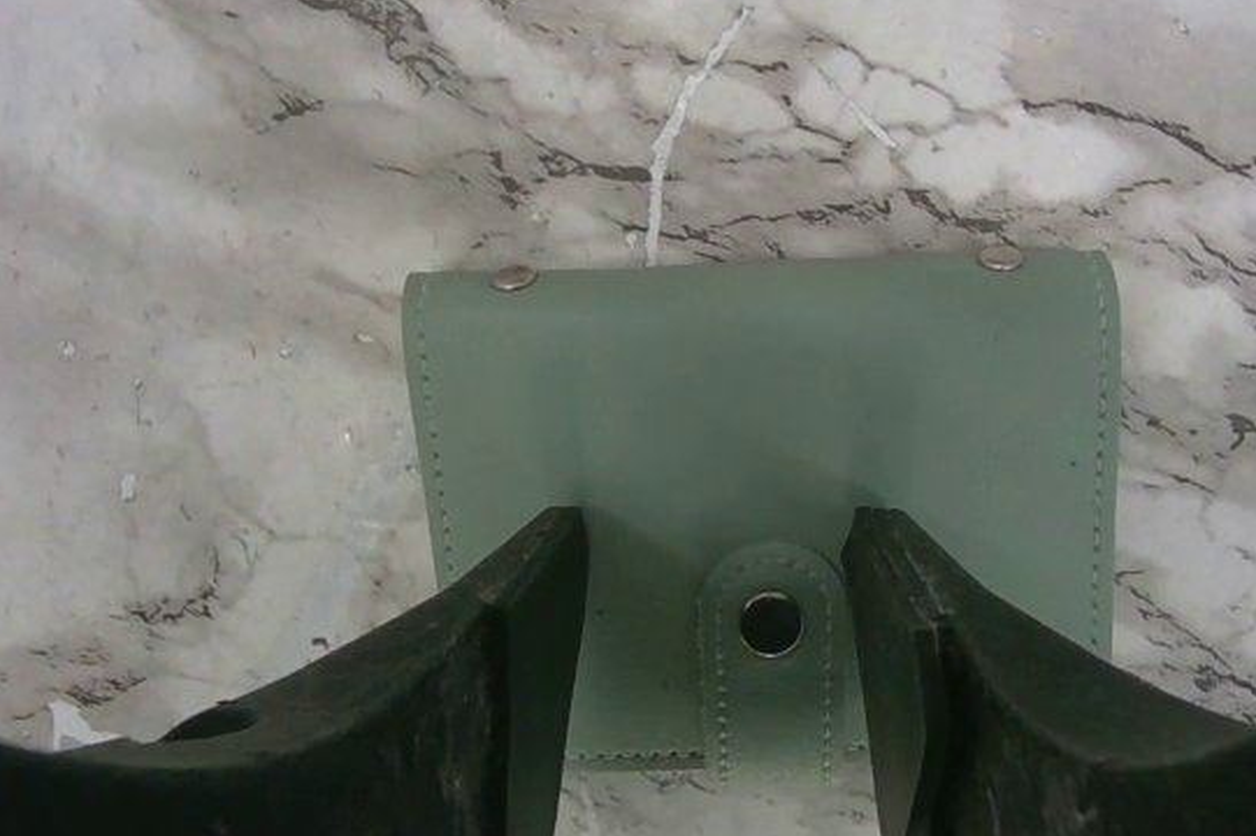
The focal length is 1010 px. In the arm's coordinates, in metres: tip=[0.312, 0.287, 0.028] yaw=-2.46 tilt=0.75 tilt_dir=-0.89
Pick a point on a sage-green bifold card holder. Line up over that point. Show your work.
Sage-green bifold card holder: pixel (713, 402)
Spot straight below the gripper: (721, 521)
Offset right in the picture: about -0.001 m
Offset up in the picture: about 0.019 m
Picture right, in the arm's axes = (cos(yaw), sin(yaw)) = (cos(-2.46), sin(-2.46)) = (-0.777, -0.630)
Picture up, in the arm's axes = (-sin(yaw), cos(yaw)) = (0.630, -0.777)
Move = offset right * picture right + offset up * picture up = -0.001 * (-0.777, -0.630) + 0.019 * (0.630, -0.777) = (0.013, -0.014) m
Goal = tip + move = (0.312, 0.287) + (0.013, -0.014) = (0.325, 0.273) m
Distance to move = sqrt(0.013^2 + (-0.014)^2) = 0.019 m
Lined up before the move (within 0.02 m)? 0.019 < 0.02, so yes
